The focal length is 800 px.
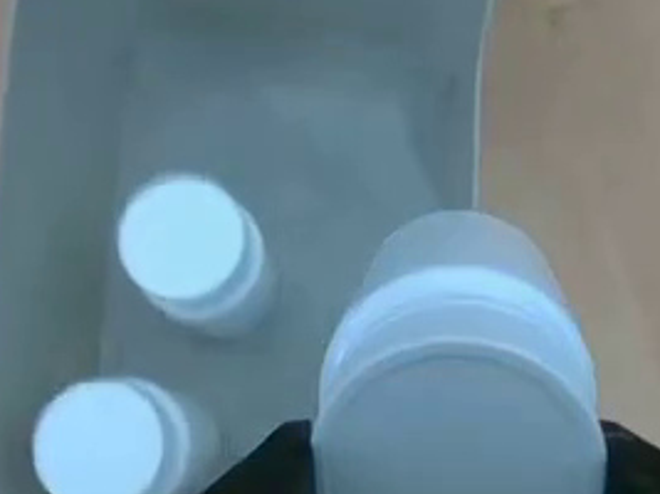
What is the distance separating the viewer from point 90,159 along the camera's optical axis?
11.06 inches

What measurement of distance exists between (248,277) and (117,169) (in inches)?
3.75

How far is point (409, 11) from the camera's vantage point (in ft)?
0.965

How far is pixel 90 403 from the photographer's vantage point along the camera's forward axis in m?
0.215

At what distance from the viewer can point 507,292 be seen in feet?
0.320

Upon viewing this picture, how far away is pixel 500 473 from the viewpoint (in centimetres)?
9.0

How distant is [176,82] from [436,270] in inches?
9.03

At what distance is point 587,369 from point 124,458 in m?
0.150

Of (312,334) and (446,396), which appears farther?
(312,334)

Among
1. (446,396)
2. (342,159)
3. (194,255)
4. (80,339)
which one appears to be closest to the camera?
(446,396)

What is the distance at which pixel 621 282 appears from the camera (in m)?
0.284

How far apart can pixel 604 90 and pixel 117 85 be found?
7.11 inches

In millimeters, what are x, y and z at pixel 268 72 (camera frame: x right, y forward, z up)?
(-23, 310, 65)

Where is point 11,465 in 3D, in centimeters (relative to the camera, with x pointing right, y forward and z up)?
(-8.9, 22.2, -6.2)

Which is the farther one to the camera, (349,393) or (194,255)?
(194,255)

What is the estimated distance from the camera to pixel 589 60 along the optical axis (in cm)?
30.4

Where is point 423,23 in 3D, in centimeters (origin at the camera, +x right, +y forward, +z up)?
(3.4, 29.5, 8.0)

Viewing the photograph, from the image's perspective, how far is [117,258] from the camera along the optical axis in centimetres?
29.7

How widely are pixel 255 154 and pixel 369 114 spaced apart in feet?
0.148

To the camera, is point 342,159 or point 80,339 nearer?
point 80,339

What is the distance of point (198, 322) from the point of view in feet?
0.805

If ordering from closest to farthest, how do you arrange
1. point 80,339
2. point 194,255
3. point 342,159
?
1. point 194,255
2. point 80,339
3. point 342,159
